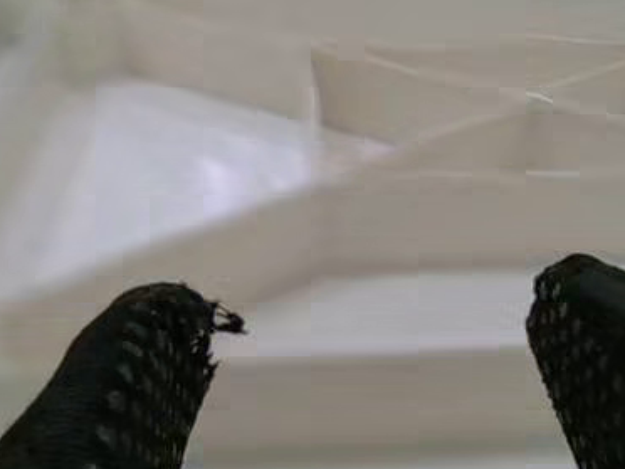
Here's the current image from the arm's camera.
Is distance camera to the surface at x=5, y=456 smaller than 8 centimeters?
Yep.
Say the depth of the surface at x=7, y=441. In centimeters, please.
Around 6.4 centimeters.
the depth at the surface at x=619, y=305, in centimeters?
Around 7.9 centimeters.
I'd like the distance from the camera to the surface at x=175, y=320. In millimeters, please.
Around 89 millimeters.
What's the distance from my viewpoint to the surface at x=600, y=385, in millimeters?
Around 77 millimeters.
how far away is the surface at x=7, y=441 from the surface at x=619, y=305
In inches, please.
Around 2.6 inches.
